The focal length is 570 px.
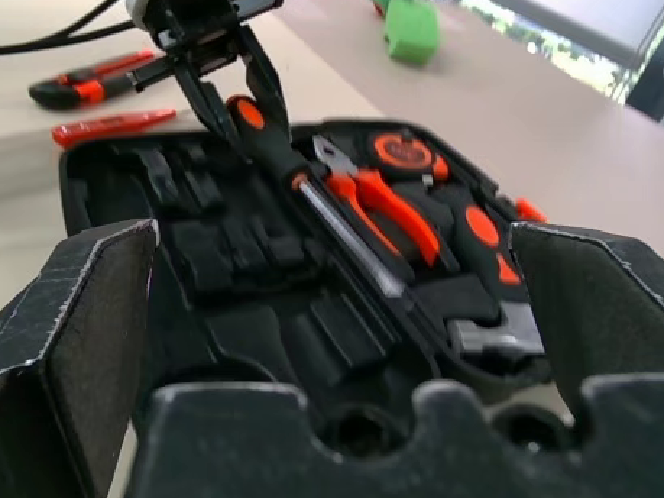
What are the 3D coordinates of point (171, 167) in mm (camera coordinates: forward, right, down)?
(363, -104, -53)

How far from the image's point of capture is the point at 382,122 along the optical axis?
1.508 feet

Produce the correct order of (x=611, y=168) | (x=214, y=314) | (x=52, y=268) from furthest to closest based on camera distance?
(x=611, y=168)
(x=214, y=314)
(x=52, y=268)

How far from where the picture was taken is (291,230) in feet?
1.116

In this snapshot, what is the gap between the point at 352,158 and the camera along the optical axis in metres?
0.421

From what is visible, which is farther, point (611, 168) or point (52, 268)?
point (611, 168)

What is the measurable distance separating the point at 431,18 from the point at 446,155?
30.3cm

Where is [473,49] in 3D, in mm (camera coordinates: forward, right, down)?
(787, 195, -275)

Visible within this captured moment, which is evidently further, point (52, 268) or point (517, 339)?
point (517, 339)

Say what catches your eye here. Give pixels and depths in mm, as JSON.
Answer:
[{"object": "utility knife", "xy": [90, 90], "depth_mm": 420}]

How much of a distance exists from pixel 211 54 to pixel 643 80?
0.713 meters

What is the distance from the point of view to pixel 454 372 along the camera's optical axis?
0.280m

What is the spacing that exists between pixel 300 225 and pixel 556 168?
1.007ft

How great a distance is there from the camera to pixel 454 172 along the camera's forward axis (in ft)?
1.434

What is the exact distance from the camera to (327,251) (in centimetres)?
32.9

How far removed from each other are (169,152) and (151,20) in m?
0.084

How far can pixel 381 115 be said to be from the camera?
21.39 inches

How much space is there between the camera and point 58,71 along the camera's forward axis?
0.458m
